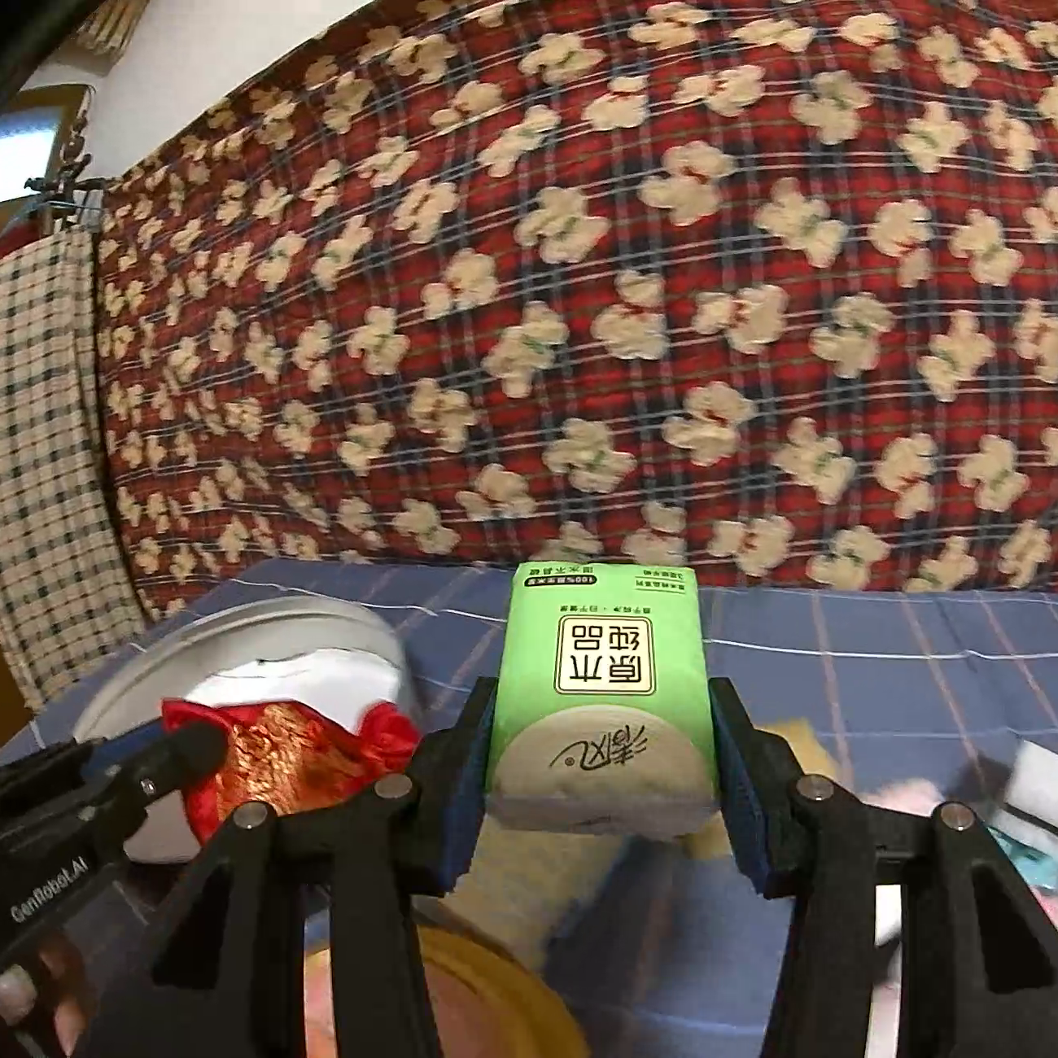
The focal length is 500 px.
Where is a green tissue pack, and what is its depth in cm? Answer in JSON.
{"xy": [601, 740], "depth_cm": 9.6}
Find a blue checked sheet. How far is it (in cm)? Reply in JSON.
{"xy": [908, 684], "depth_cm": 30.2}
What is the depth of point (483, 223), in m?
0.356
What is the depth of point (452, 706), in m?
0.328
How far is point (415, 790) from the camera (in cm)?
7.5
